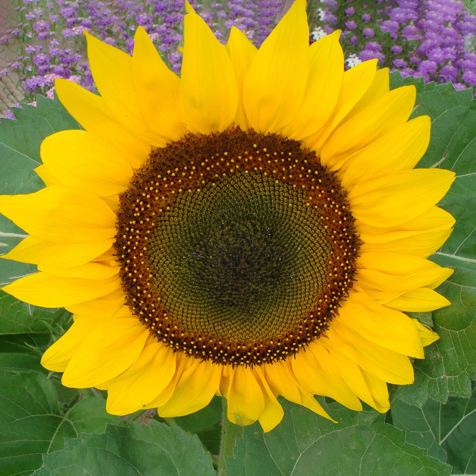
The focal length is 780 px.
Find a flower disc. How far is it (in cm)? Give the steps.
Position in the image: (235, 246)
Edges: (121, 204), (349, 288)
Span in the image = sqrt((349 - 121)**2 + (288 - 204)**2) = 243 px
Physical span ~ 13.4 cm
Distance = focal length * physical span / span in the image = 780 * 13.4 / 243 = 43.0 cm
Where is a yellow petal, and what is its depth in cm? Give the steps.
Position in the image: (206, 79)
Edges: (197, 14), (213, 132)
Span in the image = sqrt((213 - 197)**2 + (132 - 14)**2) = 119 px
Physical span ~ 5.9 cm
Distance = focal length * physical span / span in the image = 780 * 5.9 / 119 = 38.7 cm
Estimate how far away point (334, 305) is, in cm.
44.9
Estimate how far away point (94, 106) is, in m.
0.40
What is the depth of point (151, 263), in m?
0.44
